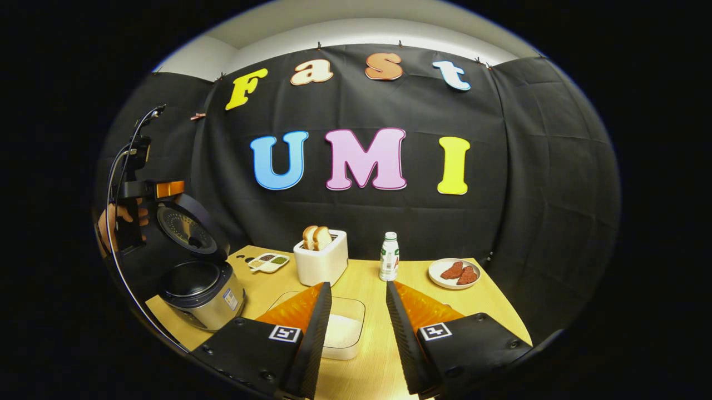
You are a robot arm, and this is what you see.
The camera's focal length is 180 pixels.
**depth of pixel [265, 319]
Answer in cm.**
~7.3 cm

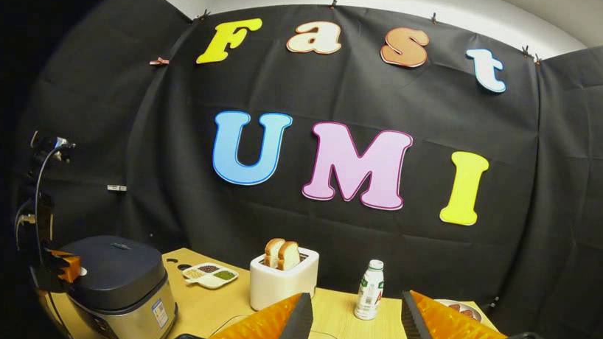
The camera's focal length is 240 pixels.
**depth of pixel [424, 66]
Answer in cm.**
~81.7 cm

